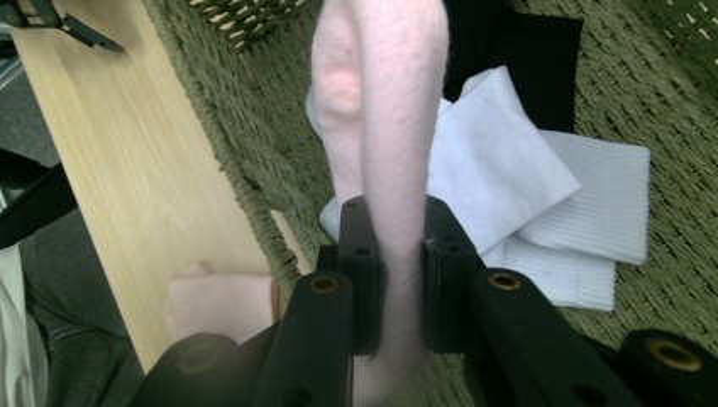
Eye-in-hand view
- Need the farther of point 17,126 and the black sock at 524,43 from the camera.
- Point 17,126.
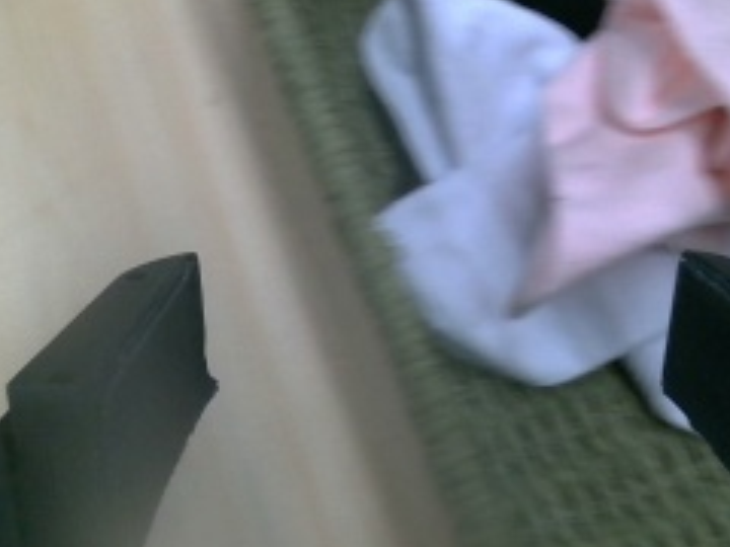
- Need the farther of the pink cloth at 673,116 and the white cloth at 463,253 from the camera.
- The white cloth.
